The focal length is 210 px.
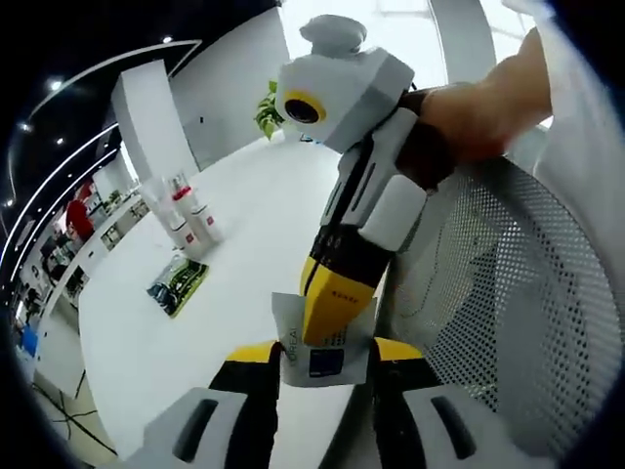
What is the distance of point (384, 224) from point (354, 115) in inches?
2.41

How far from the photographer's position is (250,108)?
7.378 ft

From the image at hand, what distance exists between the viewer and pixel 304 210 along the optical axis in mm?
399

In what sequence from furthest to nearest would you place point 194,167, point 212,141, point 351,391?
point 212,141 > point 194,167 > point 351,391

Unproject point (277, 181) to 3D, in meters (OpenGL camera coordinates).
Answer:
(-0.125, 0.187, -0.559)

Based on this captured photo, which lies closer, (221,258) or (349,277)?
(349,277)

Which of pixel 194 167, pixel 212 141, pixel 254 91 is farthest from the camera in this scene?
pixel 212 141

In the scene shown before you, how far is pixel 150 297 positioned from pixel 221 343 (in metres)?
0.235

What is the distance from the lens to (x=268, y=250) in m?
0.327

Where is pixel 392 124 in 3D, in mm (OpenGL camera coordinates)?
(34, 59, -83)

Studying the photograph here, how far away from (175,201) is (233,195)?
0.261m

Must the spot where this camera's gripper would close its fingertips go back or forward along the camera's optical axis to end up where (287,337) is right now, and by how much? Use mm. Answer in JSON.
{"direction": "back", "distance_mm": 23}

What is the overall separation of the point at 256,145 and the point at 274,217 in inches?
44.45

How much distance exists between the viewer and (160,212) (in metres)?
0.287

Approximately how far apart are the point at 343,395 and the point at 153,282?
16.65 inches

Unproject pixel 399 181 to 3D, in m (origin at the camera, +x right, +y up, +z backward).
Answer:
(0.031, 0.026, -0.075)

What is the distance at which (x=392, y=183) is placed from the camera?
75 millimetres

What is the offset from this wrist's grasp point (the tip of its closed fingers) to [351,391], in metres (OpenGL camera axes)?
(0.029, -0.079, -0.027)

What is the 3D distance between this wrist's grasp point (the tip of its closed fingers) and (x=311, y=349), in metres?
0.024

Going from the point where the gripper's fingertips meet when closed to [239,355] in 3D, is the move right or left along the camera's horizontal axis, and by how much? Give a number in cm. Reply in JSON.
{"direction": "left", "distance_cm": 3.7}

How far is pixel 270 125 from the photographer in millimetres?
1013

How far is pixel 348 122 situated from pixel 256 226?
1.085 feet

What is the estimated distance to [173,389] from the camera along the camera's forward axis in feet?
0.524

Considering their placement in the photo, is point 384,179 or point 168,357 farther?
point 168,357

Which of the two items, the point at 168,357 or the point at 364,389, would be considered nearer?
the point at 364,389

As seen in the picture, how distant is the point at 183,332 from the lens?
8.96 inches

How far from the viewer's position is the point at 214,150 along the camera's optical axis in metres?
2.798
